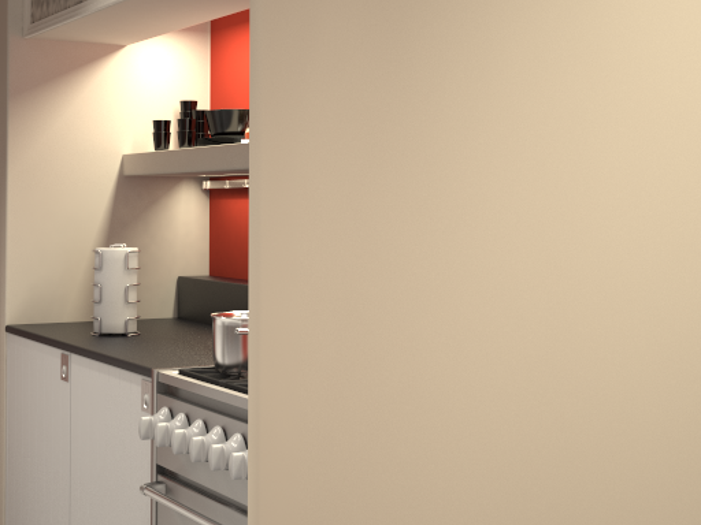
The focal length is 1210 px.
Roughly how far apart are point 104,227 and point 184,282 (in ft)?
1.23

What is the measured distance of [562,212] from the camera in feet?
0.79

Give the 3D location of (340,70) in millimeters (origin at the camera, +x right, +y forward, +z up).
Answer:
(-3, 308, 49)

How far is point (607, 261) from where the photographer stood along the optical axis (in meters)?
0.23

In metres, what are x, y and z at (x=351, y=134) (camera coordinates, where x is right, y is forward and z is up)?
(0.00, 0.30, 0.03)

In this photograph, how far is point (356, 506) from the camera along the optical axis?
1.00 ft

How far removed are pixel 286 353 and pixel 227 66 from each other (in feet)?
14.5

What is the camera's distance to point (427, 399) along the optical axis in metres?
0.28

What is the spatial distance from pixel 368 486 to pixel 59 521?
3.81 meters

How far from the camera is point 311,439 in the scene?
0.32 m

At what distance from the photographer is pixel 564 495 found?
24 cm

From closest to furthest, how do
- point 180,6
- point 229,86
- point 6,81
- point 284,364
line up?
point 284,364 < point 180,6 < point 6,81 < point 229,86

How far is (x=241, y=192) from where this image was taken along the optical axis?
15.0ft

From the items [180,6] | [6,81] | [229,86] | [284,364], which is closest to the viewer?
[284,364]

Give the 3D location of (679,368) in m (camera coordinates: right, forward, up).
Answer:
(0.06, 0.22, -0.02)

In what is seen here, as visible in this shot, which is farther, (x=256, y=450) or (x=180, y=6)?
(x=180, y=6)

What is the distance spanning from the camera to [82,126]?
450 centimetres

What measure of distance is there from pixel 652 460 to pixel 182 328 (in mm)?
4137

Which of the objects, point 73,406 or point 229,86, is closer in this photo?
point 73,406

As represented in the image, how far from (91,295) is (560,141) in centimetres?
443

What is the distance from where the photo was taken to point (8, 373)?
4.36m

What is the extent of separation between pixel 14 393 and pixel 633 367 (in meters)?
4.30

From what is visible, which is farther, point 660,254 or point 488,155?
point 488,155
